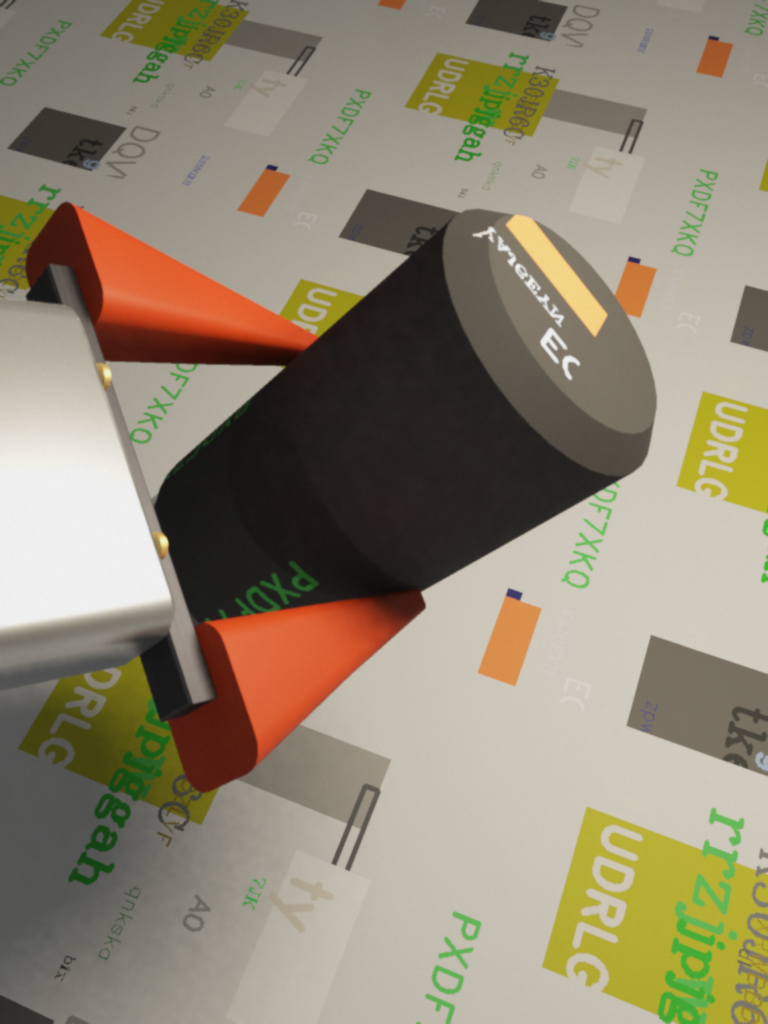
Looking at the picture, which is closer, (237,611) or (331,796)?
(237,611)

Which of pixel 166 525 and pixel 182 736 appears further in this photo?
pixel 166 525

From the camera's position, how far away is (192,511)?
0.737ft

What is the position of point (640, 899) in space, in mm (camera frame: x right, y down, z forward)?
(89, 134, 332)

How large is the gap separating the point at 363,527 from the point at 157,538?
48 mm

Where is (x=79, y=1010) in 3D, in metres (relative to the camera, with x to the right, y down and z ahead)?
(-0.101, 0.165, 0.316)

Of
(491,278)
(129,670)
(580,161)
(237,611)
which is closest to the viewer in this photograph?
(491,278)

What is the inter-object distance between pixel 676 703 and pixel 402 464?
9.01 inches

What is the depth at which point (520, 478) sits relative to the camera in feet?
0.591

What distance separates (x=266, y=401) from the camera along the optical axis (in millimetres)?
213

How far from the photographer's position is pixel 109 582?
153mm

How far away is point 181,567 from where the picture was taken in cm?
22.9

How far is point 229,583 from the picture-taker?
0.728 feet

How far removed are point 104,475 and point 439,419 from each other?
0.060m

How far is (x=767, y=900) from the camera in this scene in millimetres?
331

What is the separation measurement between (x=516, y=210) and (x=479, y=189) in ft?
0.084

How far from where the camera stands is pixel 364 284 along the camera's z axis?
0.488m

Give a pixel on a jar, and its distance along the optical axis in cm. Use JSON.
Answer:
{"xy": [416, 429], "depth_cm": 18.0}
